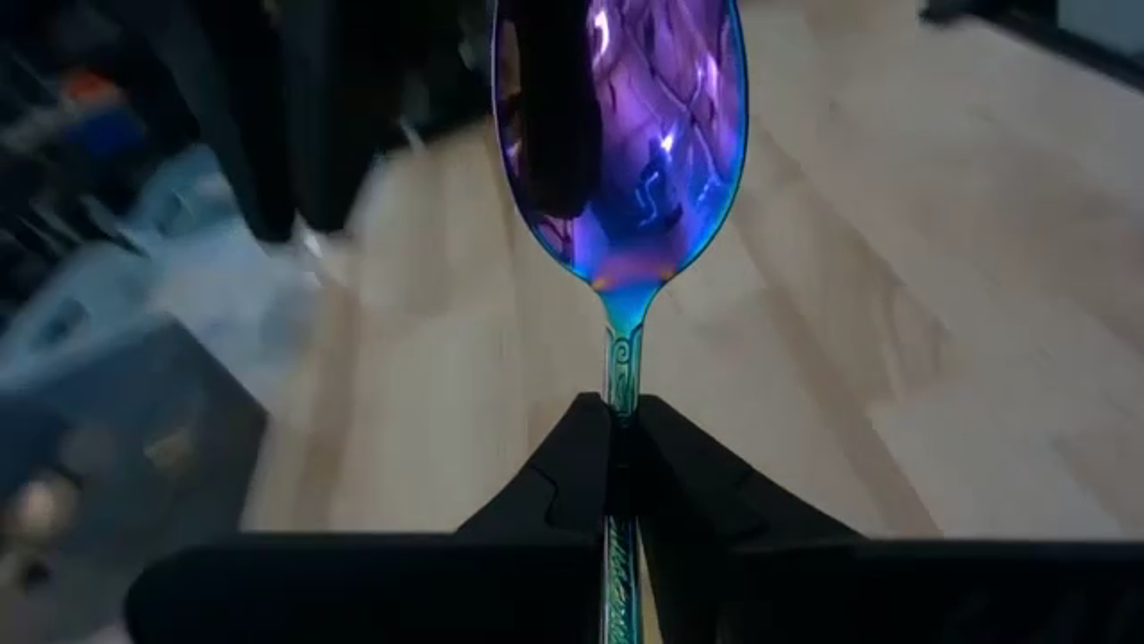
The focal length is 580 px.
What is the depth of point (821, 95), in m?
0.382
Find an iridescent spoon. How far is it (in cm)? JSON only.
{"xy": [621, 70], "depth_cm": 9.4}
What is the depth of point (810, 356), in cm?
25.5
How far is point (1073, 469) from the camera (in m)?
0.190
